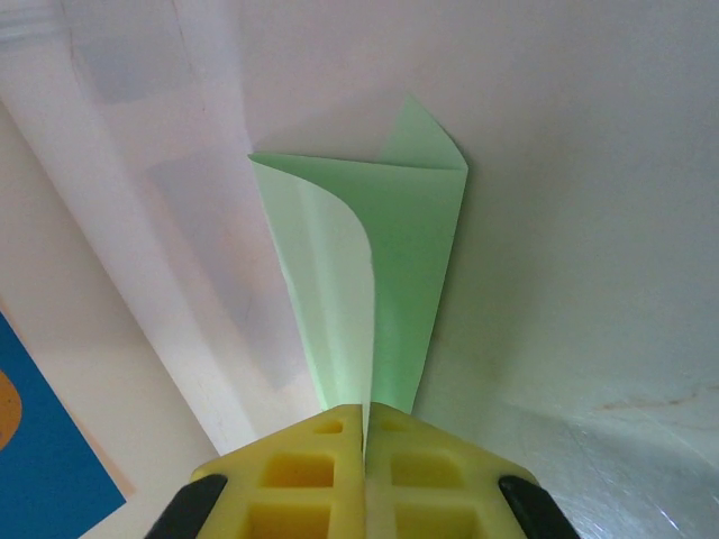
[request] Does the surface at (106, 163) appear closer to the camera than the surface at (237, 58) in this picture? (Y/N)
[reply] N.
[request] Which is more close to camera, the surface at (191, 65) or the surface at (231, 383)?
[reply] The surface at (191, 65).
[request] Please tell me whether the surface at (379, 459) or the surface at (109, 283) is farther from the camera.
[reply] The surface at (109, 283).
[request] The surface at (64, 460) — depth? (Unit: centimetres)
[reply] 56.8 cm.
